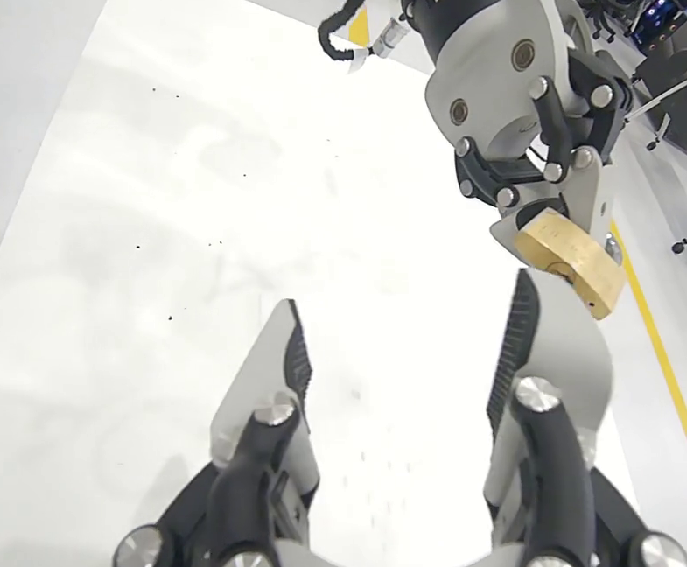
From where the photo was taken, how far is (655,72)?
10.216 ft

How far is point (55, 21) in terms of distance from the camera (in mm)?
1394

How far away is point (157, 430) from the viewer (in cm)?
29.2

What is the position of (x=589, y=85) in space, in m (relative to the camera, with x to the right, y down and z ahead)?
(0.098, -0.079, 0.156)

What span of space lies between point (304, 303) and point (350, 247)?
0.276 ft

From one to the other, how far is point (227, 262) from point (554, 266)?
0.28 metres

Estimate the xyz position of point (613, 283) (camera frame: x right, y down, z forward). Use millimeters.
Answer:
(111, -1, 158)

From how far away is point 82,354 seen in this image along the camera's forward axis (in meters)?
0.30

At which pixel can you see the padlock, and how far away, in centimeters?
(572,259), 15.5 centimeters

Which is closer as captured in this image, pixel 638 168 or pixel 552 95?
pixel 552 95

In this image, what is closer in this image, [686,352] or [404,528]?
[404,528]

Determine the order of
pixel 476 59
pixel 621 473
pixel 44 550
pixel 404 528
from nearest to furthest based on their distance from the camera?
1. pixel 476 59
2. pixel 44 550
3. pixel 404 528
4. pixel 621 473

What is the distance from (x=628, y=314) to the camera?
5.887ft

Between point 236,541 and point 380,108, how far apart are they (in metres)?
0.56

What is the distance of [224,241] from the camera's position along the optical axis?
15.03 inches

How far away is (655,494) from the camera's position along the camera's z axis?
135.1 cm

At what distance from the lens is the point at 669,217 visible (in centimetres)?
244.3

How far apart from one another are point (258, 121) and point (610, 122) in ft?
1.26
